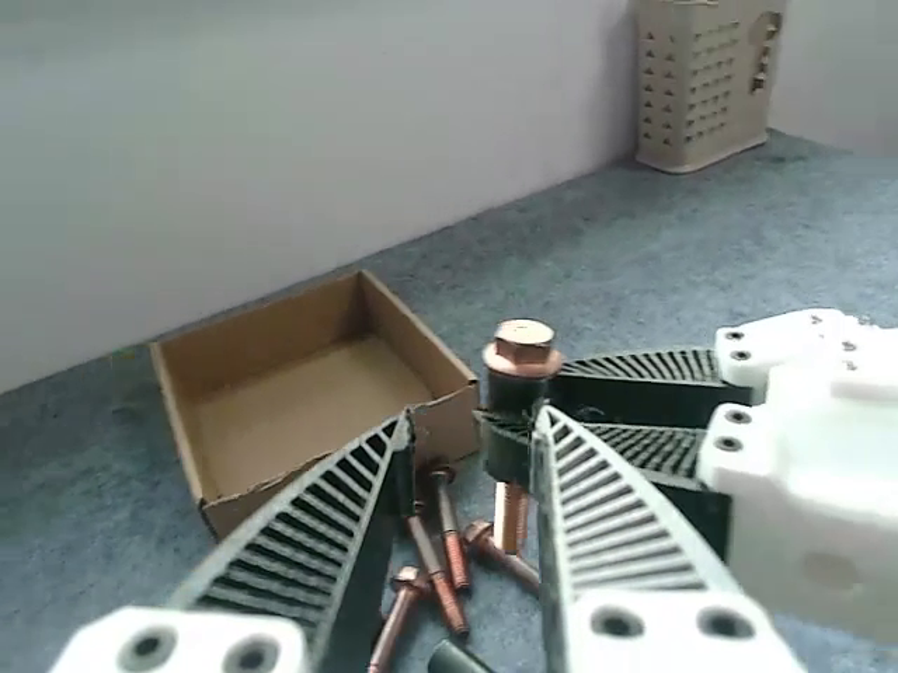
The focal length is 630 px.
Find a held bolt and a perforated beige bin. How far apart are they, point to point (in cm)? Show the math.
Held bolt: pixel (519, 359), depth ≈ 16.2 cm
Perforated beige bin: pixel (702, 77), depth ≈ 59.1 cm
Offset across the image ≈ 32.7 cm
Depth offset = 59.1 - 16.2 = 42.9 cm
Straight-line distance = √(offset across the image² + depth offset²) = √(32.7² + 42.9²) = 53.9 cm
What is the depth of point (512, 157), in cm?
60.5
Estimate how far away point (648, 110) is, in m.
0.636
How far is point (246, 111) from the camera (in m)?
0.460
